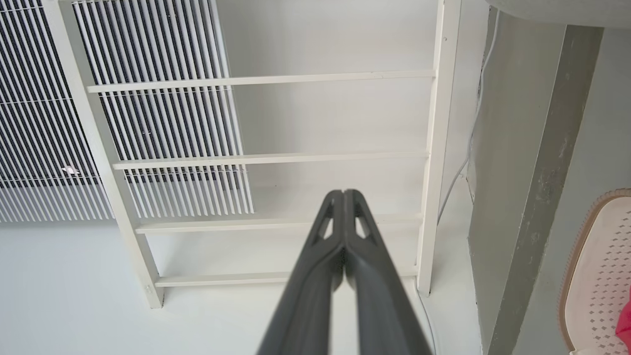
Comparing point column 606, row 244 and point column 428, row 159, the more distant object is point column 428, row 159.
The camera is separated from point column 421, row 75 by 681 millimetres.
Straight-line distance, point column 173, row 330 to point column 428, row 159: 924 millimetres.
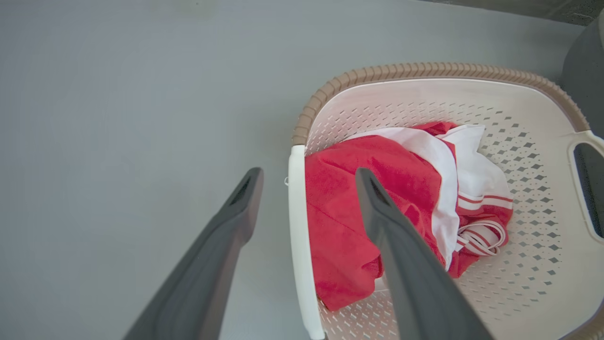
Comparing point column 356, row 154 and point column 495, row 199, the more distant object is point column 495, row 199.
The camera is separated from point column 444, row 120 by 243 millimetres.
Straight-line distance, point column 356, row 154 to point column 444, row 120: 119 millimetres.
